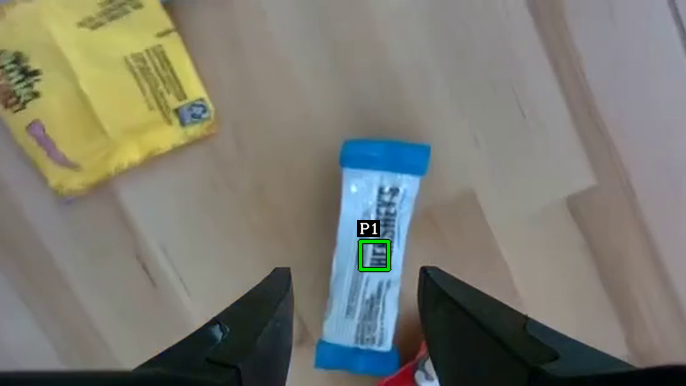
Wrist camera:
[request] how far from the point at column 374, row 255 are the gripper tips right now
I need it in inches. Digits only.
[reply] 1.7
